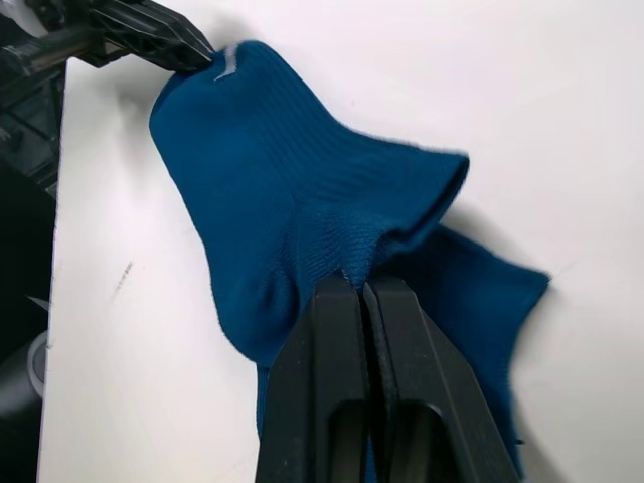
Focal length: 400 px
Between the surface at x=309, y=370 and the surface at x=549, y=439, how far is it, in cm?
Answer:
8.1
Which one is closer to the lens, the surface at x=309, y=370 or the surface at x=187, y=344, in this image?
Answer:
surface at x=309, y=370
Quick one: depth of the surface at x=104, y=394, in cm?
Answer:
15.5
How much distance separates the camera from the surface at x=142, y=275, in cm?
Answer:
18.1
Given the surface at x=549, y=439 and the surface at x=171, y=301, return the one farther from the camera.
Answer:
surface at x=171, y=301
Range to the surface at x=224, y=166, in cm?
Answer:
17.9
